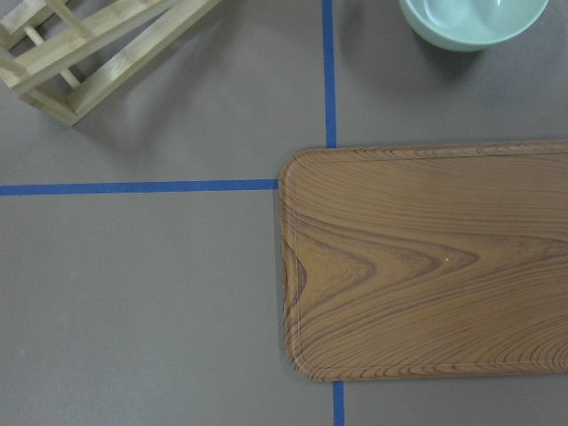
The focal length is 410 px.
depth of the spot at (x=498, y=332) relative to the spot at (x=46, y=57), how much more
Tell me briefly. 6.8 centimetres, approximately.
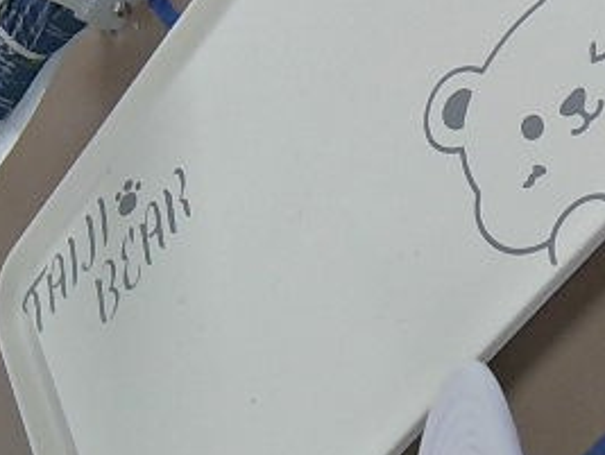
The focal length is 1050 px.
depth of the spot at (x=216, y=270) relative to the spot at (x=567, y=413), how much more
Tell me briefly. 14.8 centimetres, approximately.
